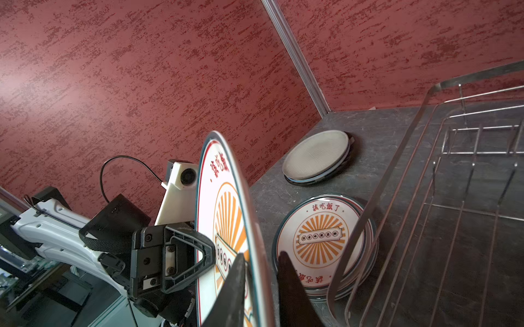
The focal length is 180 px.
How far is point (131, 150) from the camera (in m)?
0.622
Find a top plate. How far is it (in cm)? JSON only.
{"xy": [321, 150], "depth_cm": 56.4}
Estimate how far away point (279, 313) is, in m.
0.066
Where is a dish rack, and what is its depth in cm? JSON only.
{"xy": [455, 203], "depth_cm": 27.7}
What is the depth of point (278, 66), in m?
0.753
